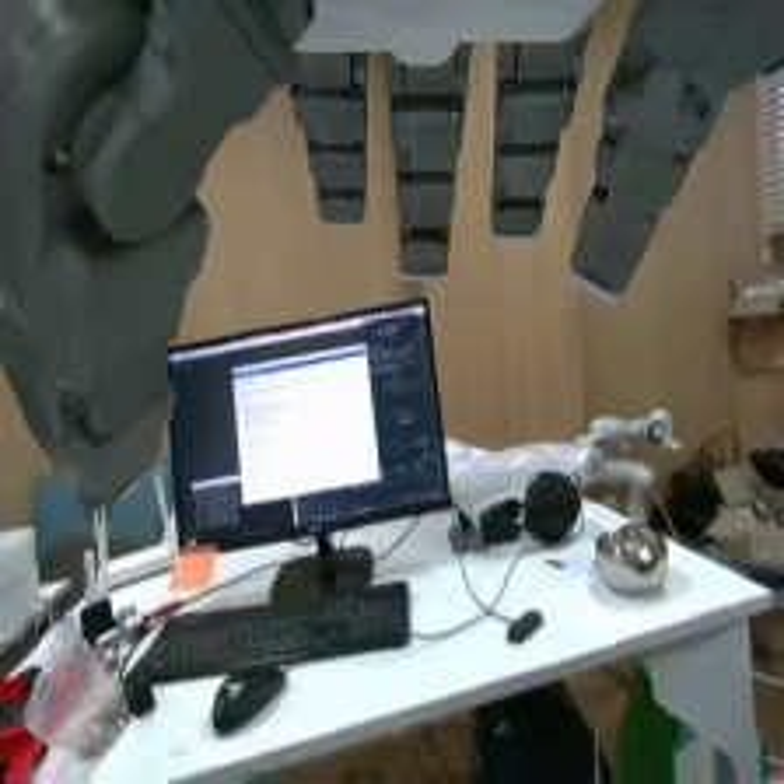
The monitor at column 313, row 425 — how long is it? roughly 0.537 metres
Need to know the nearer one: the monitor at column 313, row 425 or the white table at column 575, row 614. the white table
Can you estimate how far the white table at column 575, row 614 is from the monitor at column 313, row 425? roughly 0.540 metres
